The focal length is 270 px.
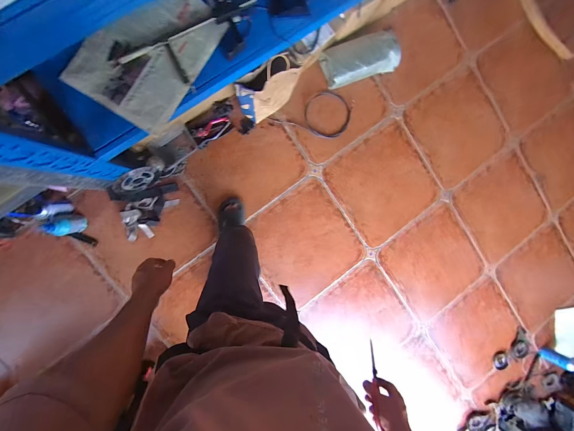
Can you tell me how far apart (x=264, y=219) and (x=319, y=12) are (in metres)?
0.768

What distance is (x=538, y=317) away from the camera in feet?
4.716

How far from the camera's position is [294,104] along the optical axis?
118.8 centimetres

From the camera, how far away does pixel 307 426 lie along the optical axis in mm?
290

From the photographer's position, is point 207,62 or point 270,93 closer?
point 207,62

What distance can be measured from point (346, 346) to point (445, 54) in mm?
1412

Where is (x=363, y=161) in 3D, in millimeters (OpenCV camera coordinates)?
(353, -251, 1271)

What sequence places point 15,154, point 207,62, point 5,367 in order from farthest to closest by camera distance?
1. point 5,367
2. point 207,62
3. point 15,154

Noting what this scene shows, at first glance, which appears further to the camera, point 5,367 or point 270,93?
point 5,367

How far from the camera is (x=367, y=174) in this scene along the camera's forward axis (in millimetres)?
1281

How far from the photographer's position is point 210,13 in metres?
0.755

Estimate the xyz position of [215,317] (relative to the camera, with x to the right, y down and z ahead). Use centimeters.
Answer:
(-12.4, 17.6, 47.2)

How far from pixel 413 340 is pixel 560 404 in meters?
0.917

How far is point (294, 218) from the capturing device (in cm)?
124.3

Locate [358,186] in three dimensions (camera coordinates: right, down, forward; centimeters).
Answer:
(33.4, -13.4, 128.2)

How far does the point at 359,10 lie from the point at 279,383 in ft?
3.853

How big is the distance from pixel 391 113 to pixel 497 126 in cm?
51.9

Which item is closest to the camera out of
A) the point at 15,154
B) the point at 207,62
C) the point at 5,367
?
the point at 15,154

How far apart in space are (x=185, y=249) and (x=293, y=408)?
0.970 metres

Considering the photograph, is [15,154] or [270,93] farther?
[270,93]

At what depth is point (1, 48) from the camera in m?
0.344

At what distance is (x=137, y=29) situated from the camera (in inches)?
28.04

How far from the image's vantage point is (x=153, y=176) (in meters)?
1.075
